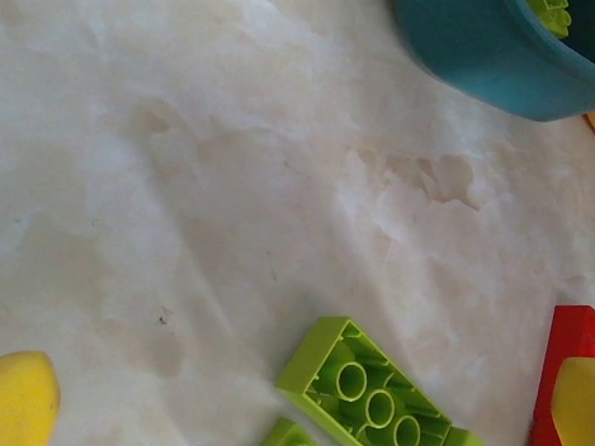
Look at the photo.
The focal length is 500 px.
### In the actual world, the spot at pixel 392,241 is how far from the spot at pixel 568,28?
207mm

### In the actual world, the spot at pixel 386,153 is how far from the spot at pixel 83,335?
146mm

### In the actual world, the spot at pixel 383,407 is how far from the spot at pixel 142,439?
83mm

